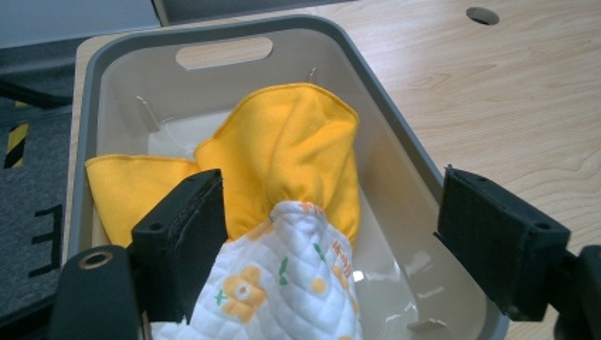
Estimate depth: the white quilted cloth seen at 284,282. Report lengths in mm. 154 mm
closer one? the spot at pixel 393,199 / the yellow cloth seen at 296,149 The yellow cloth seen at 296,149
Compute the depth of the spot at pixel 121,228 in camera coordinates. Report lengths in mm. 165 mm
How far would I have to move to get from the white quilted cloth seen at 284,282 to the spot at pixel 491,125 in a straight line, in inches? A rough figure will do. 12 in
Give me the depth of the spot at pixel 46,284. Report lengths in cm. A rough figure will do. 78 cm
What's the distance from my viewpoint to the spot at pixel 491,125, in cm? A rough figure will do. 33 cm
